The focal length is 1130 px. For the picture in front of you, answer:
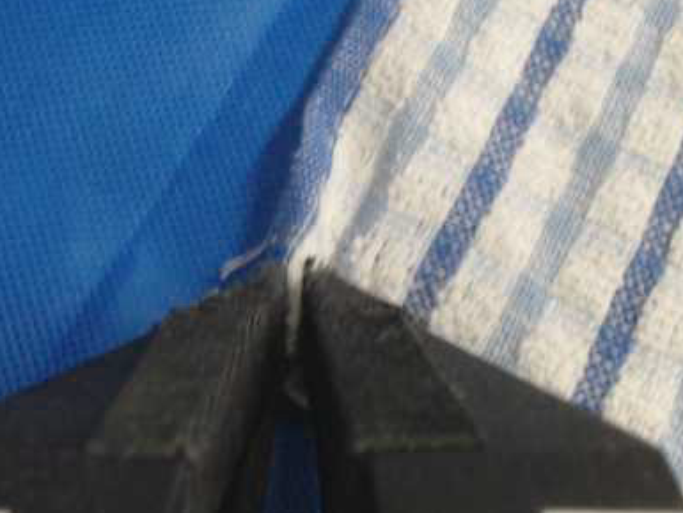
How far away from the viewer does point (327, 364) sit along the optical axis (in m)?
0.121

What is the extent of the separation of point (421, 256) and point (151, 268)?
38mm

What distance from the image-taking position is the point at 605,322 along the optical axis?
165 millimetres

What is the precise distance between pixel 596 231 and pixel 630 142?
0.61 inches

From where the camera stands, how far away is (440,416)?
10.1cm

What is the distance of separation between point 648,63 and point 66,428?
0.117 metres

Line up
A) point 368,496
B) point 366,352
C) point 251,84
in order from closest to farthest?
point 368,496
point 366,352
point 251,84

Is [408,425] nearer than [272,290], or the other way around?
[408,425]

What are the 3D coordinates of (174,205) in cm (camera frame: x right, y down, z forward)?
(-2.4, -0.7, 15.8)

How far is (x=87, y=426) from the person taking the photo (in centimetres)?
9.7

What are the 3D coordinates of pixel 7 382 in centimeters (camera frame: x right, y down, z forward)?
(-4.5, 1.7, 14.9)

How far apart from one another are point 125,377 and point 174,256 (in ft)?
0.157

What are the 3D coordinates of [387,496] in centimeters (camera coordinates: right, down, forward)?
(0.3, 1.8, 8.4)

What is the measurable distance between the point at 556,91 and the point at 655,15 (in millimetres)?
22

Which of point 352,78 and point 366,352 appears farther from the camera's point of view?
point 352,78

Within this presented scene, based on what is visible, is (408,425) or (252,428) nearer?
(408,425)

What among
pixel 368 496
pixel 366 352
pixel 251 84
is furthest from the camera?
pixel 251 84

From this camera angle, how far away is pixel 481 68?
6.74 inches

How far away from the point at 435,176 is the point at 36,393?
0.077m

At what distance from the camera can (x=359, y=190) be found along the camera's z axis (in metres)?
0.164

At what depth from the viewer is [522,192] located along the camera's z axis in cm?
16.8

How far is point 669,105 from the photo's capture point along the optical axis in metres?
0.175

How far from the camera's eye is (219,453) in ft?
0.345
